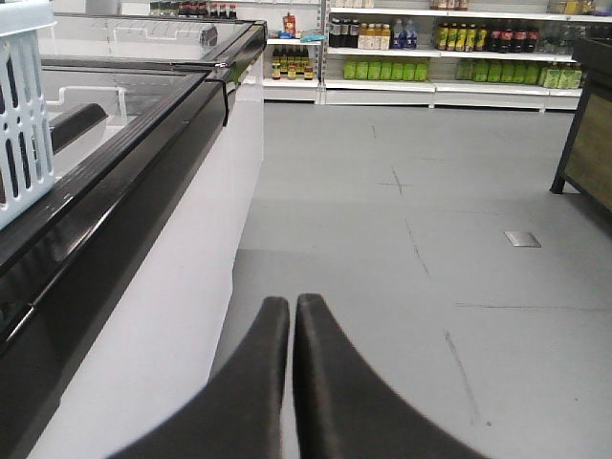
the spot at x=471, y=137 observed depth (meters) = 3.229
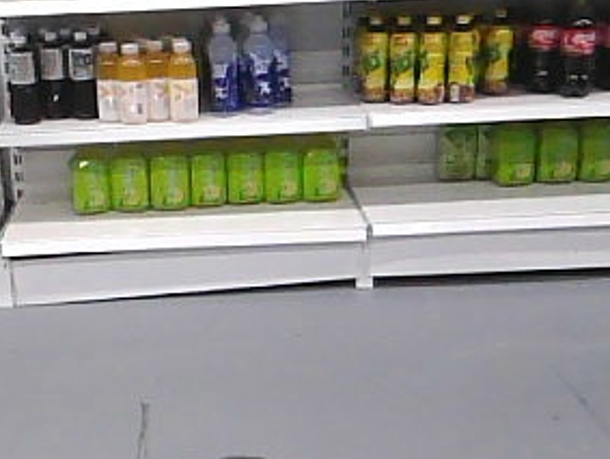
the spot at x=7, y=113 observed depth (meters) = 2.726
